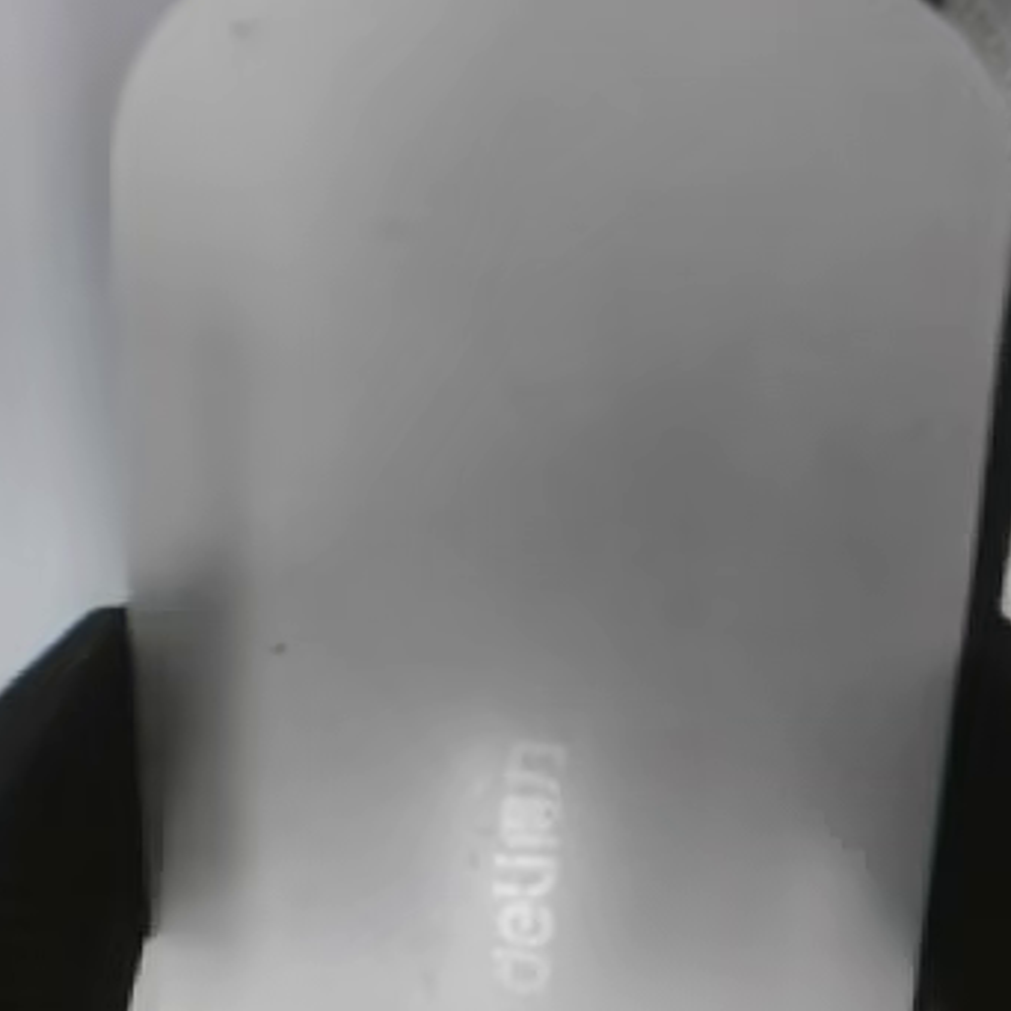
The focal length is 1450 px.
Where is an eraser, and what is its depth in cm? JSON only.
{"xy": [538, 324], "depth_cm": 9.8}
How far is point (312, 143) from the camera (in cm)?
9.6
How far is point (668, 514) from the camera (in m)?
0.10
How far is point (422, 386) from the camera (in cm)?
9.9
